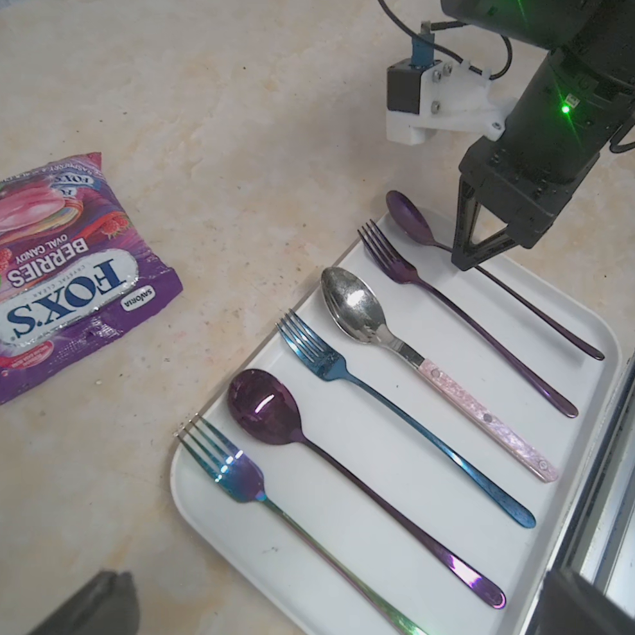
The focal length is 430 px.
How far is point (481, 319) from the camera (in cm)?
34.2
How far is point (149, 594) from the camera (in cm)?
23.2
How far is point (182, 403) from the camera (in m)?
0.281
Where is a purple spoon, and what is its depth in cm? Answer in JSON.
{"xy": [264, 409], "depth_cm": 26.3}
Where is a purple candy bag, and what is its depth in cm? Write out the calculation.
Location: (62, 278)
Edges: (18, 176), (91, 352)
Size in pixels = √((91 − 18)² + (352 − 176)²) = 191 px
Real size ≈ 13.5 cm
Distance = focal length × real size / size in pixels = 430 × 13.5 / 191 = 30.4 cm
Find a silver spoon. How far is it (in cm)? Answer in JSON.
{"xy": [354, 305], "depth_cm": 31.5}
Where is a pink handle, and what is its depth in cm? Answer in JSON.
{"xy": [524, 452], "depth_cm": 29.1}
